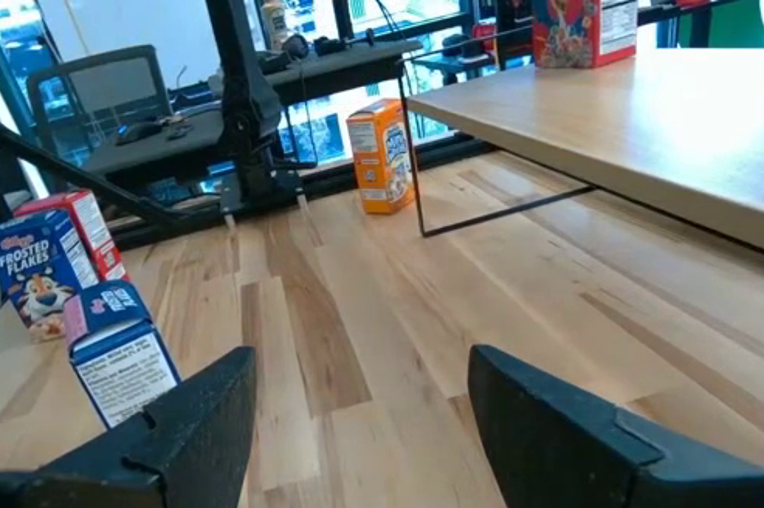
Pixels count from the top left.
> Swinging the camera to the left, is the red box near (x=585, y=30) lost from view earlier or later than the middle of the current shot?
Earlier.
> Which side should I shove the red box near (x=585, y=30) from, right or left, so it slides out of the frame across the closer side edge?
Left.
